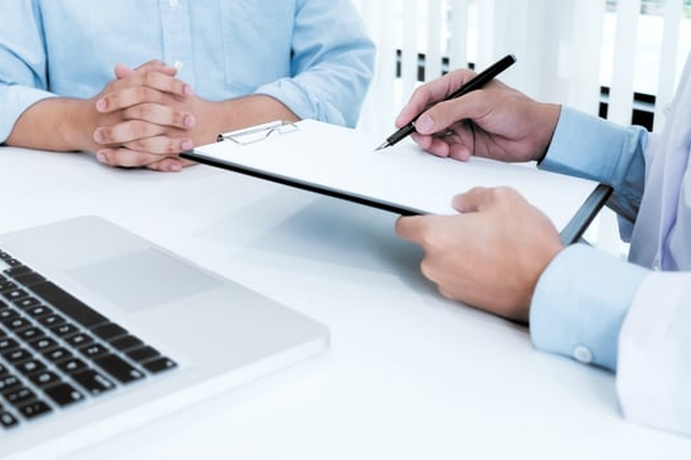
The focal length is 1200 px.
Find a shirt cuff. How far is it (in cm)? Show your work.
Pixel: (583, 305)
Opposite edges: (562, 353), (606, 254)
Span in pixels = sqrt((606 - 562)^2 + (353 - 254)^2) = 108 px
True span ≈ 6.6 cm
Distance from the camera = focal length * true span / span in pixels = 1200 * 6.6 / 108 = 73.3 cm
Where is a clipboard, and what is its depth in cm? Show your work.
Pixel: (393, 174)
Opposite edges: (181, 154), (605, 201)
Span in pixels = sqrt((605 - 181)^2 + (201 - 154)^2) = 427 px
True span ≈ 30.2 cm
Distance from the camera = focal length * true span / span in pixels = 1200 * 30.2 / 427 = 84.9 cm
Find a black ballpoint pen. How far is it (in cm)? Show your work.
Pixel: (456, 94)
Opposite edges: (376, 149), (514, 56)
Span in pixels = sqrt((514 - 376)^2 + (149 - 56)^2) = 166 px
True span ≈ 13.2 cm
Distance from the camera = focal length * true span / span in pixels = 1200 * 13.2 / 166 = 95.4 cm
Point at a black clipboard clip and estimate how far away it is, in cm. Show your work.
Pixel: (258, 132)
Opposite edges: (216, 140), (296, 124)
Span in pixels = sqrt((296 - 216)^2 + (140 - 124)^2) = 82 px
True span ≈ 6.2 cm
Distance from the camera = focal length * true span / span in pixels = 1200 * 6.2 / 82 = 90.7 cm
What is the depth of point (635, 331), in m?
0.693
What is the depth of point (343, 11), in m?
1.345
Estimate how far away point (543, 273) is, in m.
0.736
